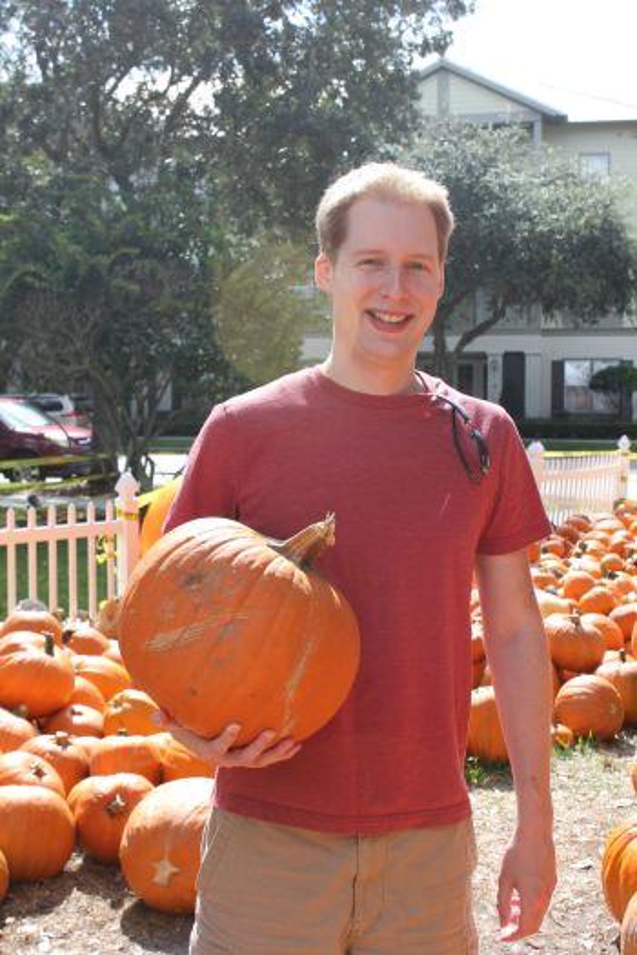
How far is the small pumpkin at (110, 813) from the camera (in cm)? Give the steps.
Opposite edges: (111, 774), (111, 863)
Real span ~ 30.1 cm
Apparent span = 863 - 774 = 89 px
Focal length ~ 1130 px
Distance = focal length * real span / apparent span = 1130 * 30.1 / 89 = 382.2 cm
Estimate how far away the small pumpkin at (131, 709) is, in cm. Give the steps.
Opposite edges: (104, 723), (158, 723)
Real span ~ 21.8 cm
Apparent span = 158 - 104 = 54 px
Distance = focal length * real span / apparent span = 1130 * 21.8 / 54 = 456.2 cm
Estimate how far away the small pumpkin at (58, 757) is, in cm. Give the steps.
Opposite edges: (37, 734), (84, 778)
Real span ~ 24.0 cm
Apparent span = sqrt((84 - 37)**2 + (778 - 734)**2) = 64 px
Distance = focal length * real span / apparent span = 1130 * 24.0 / 64 = 423.8 cm
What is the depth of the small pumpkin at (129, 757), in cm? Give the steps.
Opposite edges: (89, 755), (161, 766)
Real span ~ 26.7 cm
Apparent span = sqrt((161 - 89)**2 + (766 - 755)**2) = 73 px
Distance = focal length * real span / apparent span = 1130 * 26.7 / 73 = 413.3 cm
